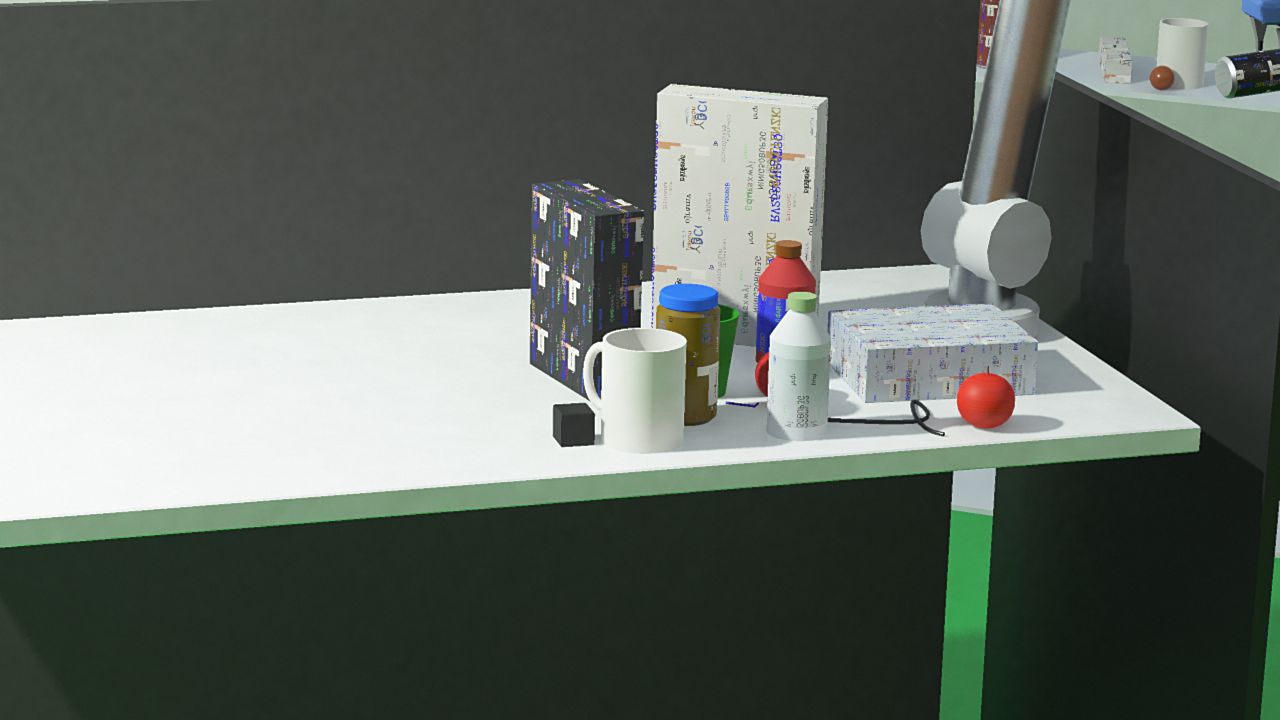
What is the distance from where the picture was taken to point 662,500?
160.51 inches

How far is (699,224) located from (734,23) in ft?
1.106

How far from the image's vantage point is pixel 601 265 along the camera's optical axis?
3467 mm

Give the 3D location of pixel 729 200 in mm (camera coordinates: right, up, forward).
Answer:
(103, 184, 3685)

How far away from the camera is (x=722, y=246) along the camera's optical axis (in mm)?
3703

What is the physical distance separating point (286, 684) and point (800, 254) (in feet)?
2.930

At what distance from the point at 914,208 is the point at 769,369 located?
2.370ft

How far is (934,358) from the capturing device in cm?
353.4

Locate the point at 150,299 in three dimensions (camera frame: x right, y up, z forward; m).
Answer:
(-0.581, 0.072, 3.799)

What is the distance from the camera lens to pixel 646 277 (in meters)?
3.981

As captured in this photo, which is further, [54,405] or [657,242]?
[657,242]

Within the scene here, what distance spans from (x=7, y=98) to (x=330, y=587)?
739 mm

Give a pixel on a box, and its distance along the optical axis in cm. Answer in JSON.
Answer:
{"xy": [928, 350], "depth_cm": 352.9}

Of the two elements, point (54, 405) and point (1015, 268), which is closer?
point (54, 405)

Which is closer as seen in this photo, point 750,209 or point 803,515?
point 750,209

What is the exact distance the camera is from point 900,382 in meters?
3.533

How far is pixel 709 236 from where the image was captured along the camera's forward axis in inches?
145.83

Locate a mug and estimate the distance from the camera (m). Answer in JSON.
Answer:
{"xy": [640, 389], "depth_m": 3.326}

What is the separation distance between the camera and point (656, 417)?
333.7 centimetres
